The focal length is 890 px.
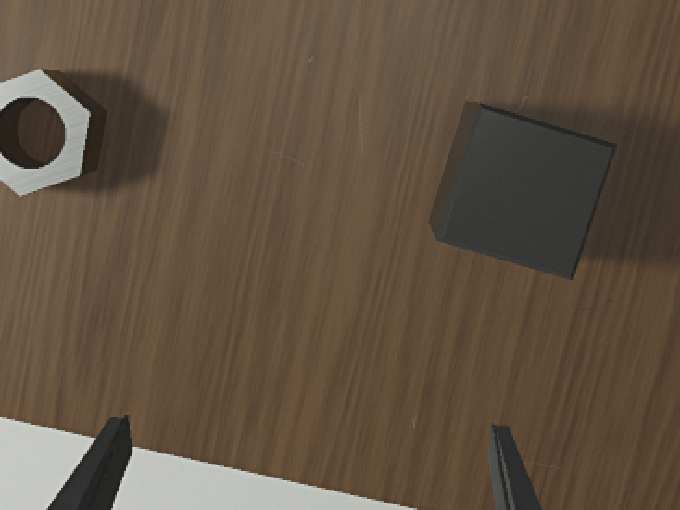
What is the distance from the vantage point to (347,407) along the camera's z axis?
11.27 inches

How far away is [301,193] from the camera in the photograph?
0.274 meters

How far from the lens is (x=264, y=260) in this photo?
0.914 ft

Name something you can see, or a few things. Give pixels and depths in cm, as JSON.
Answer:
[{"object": "nut", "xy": [4, 136], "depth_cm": 26.5}, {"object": "cube", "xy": [519, 190], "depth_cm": 23.3}]

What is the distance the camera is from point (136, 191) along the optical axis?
0.905 feet

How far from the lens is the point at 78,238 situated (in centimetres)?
27.9
